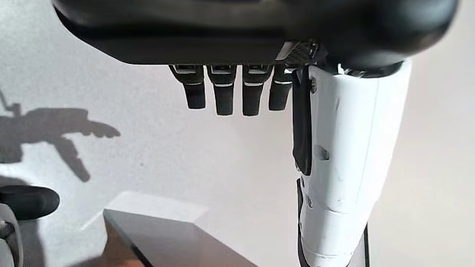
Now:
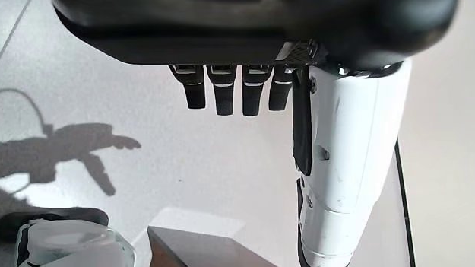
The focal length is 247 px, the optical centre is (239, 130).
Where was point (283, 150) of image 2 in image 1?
[252, 141]
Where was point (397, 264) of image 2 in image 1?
[353, 253]
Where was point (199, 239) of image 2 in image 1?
[158, 224]
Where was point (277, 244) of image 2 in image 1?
[239, 231]
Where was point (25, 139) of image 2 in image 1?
out of view
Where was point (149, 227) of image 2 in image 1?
[105, 210]
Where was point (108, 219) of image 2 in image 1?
[59, 199]
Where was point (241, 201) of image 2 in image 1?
[205, 188]
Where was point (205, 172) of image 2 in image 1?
[170, 157]
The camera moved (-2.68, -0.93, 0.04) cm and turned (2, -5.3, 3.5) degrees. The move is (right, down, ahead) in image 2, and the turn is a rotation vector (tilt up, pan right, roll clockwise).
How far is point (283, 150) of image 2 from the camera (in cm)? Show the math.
Same point in image 1: (252, 141)
Lens distortion: small
Without the rotation = (252, 141) rotated by (-2, 5.3, -3.5) degrees = (276, 148)
Shift in x = 276 - 283 = -7 px, too small to triangulate
Depth: about 94.9 cm
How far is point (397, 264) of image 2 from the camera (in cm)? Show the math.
Same point in image 1: (353, 253)
Lens distortion: small
Without the rotation = (353, 253) rotated by (-2, 5.3, -3.5) degrees = (393, 262)
Shift in x = 393 - 397 = -4 px, too small to triangulate
Depth: about 136.6 cm
